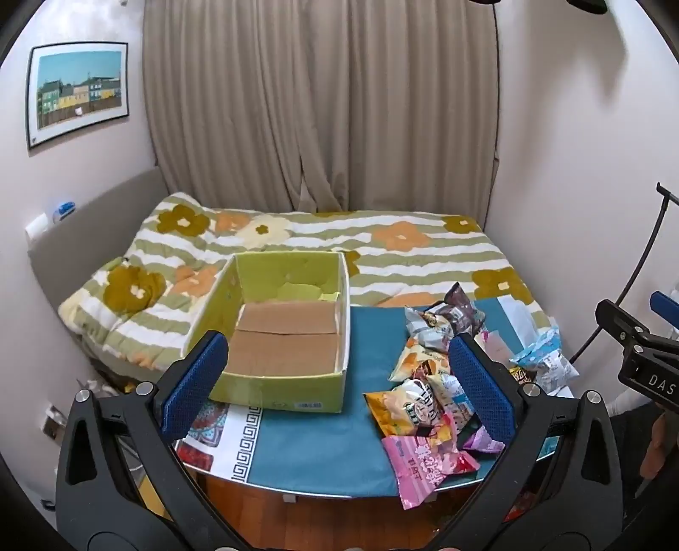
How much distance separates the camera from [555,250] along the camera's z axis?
2.680 feet

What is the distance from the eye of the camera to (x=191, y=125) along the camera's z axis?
4.022ft

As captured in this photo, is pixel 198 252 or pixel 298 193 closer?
pixel 198 252

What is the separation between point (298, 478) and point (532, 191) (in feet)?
4.39

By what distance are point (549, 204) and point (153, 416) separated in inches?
50.06

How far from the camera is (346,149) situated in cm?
135.2

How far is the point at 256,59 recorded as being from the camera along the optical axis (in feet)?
3.38

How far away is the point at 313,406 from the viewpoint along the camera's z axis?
0.35 m

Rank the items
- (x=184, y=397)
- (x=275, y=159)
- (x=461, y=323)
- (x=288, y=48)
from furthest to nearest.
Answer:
(x=275, y=159) > (x=288, y=48) > (x=461, y=323) > (x=184, y=397)

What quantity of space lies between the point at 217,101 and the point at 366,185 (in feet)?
3.34

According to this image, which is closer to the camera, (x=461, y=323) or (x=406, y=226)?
(x=461, y=323)

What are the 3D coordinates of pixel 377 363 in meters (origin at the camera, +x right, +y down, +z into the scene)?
(0.072, 0.193, 0.456)

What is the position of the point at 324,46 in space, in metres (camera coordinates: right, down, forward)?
(-0.077, -1.101, 1.015)

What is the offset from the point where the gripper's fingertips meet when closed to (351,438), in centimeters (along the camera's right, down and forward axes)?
(2.0, 23.9, 20.4)

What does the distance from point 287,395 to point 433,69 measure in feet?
5.01

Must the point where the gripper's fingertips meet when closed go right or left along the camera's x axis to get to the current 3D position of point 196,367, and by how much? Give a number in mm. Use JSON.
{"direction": "left", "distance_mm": 52}

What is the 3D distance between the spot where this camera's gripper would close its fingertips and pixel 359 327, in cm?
42.1

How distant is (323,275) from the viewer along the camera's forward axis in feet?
1.90

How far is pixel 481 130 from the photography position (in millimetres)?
1194

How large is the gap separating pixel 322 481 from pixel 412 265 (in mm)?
888

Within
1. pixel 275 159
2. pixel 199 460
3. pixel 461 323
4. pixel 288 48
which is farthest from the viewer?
pixel 275 159

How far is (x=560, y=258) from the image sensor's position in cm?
78.3

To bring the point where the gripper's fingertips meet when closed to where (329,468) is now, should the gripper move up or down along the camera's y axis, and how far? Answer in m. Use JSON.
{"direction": "down", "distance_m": 0.268}

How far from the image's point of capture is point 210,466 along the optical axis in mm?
271

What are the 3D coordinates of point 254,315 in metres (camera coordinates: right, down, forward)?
(-0.183, 0.121, 0.540)

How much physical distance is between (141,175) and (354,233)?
1285 millimetres

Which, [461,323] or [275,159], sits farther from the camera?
[275,159]
